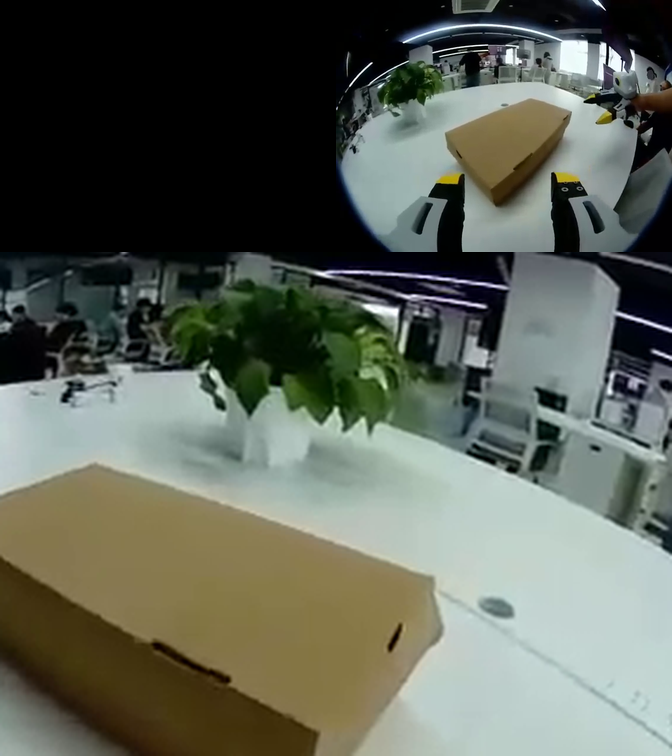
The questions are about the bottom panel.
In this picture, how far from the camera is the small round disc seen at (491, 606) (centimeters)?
~46.8 centimeters
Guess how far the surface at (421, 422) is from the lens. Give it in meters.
~5.252 meters
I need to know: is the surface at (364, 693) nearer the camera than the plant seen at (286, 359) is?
Yep
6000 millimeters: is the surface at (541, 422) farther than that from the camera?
Nope
